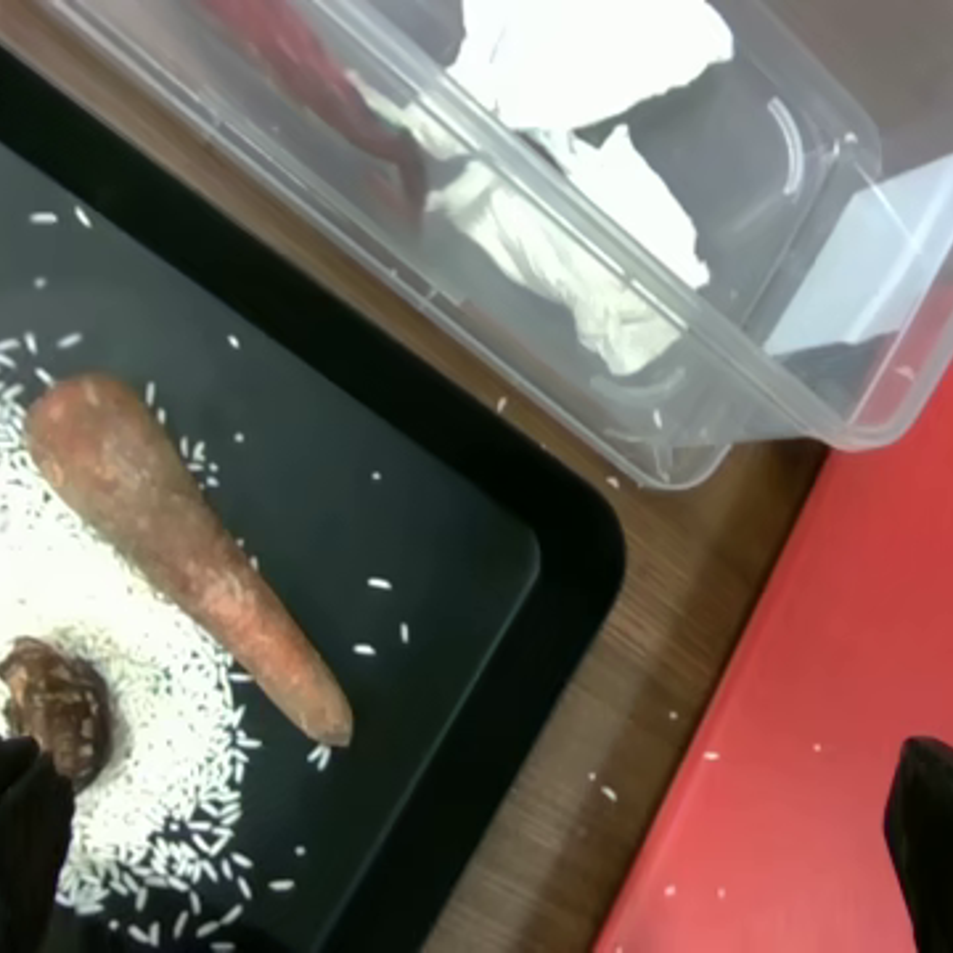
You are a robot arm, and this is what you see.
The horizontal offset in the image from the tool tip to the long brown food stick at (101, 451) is 3.7 in left.
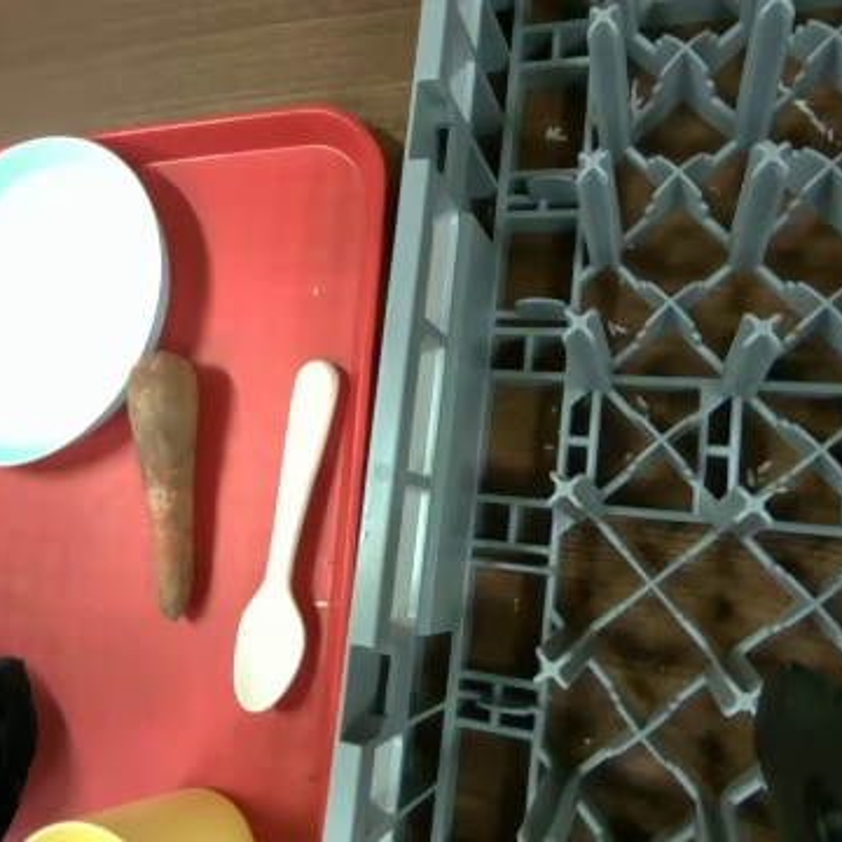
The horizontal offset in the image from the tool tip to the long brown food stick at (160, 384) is 4.4 in left.
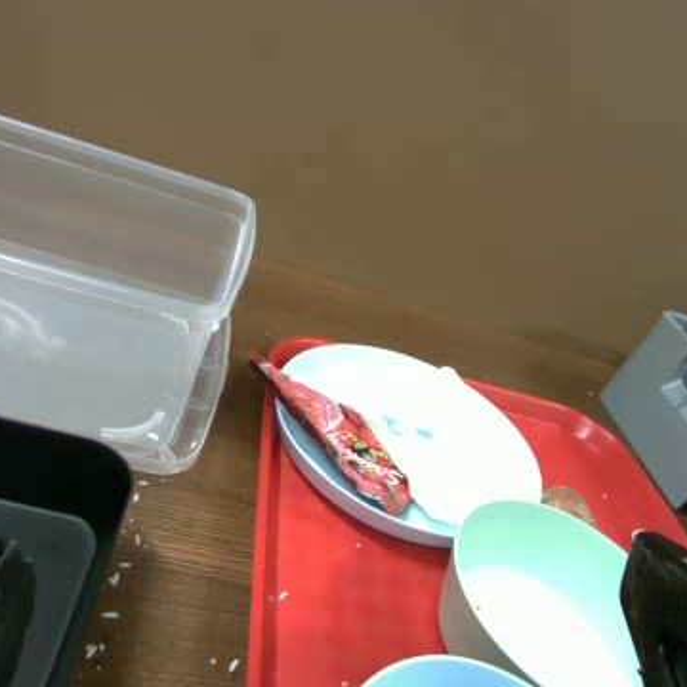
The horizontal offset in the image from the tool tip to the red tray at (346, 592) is 0.4 in right.
